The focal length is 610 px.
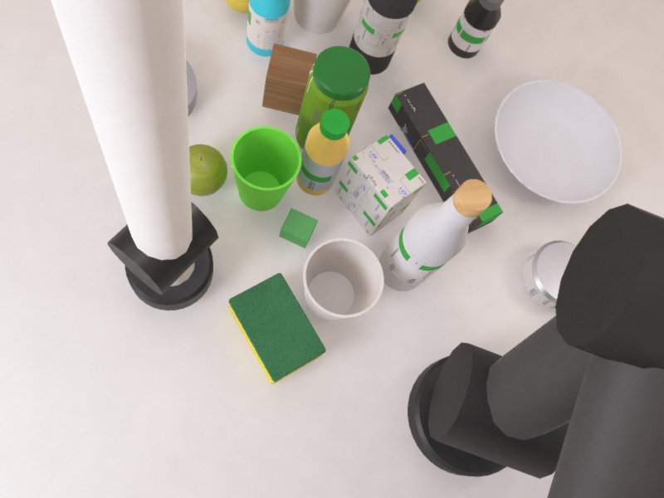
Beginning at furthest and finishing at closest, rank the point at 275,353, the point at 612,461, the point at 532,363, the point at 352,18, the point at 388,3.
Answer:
1. the point at 352,18
2. the point at 388,3
3. the point at 275,353
4. the point at 532,363
5. the point at 612,461

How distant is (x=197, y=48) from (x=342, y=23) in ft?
0.664

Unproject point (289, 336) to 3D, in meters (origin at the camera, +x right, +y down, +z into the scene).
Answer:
(-0.047, 0.095, 0.669)

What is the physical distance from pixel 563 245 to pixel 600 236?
0.352 meters

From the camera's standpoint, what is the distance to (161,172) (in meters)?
0.385

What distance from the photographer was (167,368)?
670 mm

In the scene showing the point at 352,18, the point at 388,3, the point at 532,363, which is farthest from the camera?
the point at 352,18

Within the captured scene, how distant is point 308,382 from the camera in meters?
0.693

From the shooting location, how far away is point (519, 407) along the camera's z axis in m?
0.528

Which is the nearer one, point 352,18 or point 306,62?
point 306,62

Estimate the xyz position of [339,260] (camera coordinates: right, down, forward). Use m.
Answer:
(0.008, 0.013, 0.707)

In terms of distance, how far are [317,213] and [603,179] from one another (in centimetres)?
38.8

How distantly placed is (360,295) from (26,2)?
0.558m

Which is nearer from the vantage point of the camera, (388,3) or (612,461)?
(612,461)

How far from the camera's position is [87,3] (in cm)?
23.3

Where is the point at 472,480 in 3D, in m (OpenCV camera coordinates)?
(0.158, 0.261, 0.691)

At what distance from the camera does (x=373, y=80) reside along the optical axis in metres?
0.832

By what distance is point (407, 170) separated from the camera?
0.685m

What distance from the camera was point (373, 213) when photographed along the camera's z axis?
714mm

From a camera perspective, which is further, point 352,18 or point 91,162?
point 352,18

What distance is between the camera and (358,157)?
0.679 meters

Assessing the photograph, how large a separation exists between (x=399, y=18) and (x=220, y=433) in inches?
20.31

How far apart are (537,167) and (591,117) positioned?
110mm
